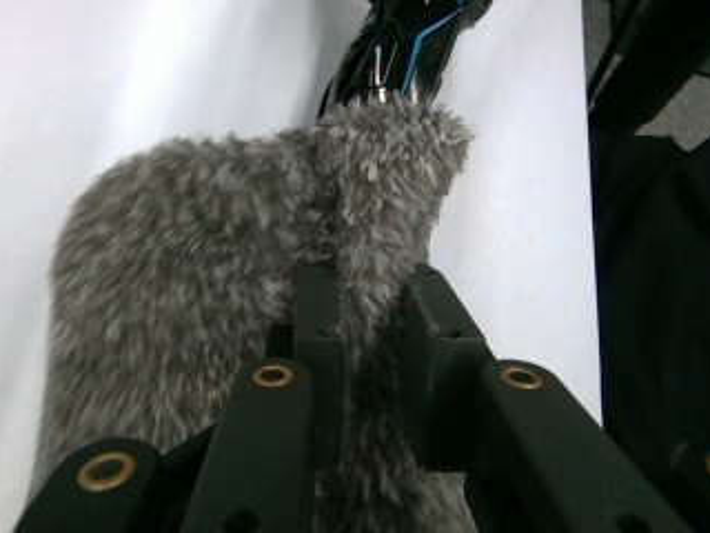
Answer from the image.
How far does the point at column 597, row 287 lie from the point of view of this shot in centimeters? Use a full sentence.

The point at column 597, row 287 has a depth from the camera of 28.3 centimeters.

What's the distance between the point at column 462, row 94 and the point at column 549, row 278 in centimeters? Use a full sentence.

From the point at column 462, row 94 to the point at column 549, row 278 it is 9.0 centimeters.

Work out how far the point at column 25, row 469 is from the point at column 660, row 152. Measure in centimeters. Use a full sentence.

The distance separating the point at column 25, row 469 and the point at column 660, row 152 is roughly 44.8 centimeters.

